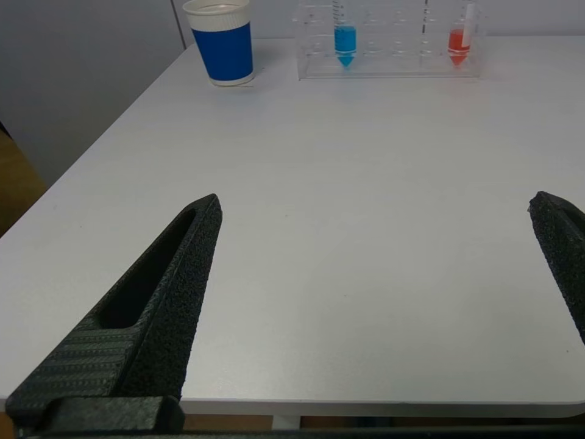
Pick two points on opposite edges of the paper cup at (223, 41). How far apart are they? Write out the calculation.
Physical span: about 6.3 cm
Edge pixels: (197, 43), (250, 40)
Apparent span = sqrt((250 - 197)^2 + (43 - 40)^2) = 53 px
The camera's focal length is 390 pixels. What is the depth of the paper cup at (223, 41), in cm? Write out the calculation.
Depth = focal length * physical span / apparent span = 390 * 6.3 / 53 = 46.4 cm
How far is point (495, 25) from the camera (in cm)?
63.8
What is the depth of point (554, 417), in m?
0.213
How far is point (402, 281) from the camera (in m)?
0.263
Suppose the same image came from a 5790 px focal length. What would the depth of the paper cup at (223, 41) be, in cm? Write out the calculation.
Depth = focal length * physical span / apparent span = 5790 * 6.3 / 53 = 688.2 cm
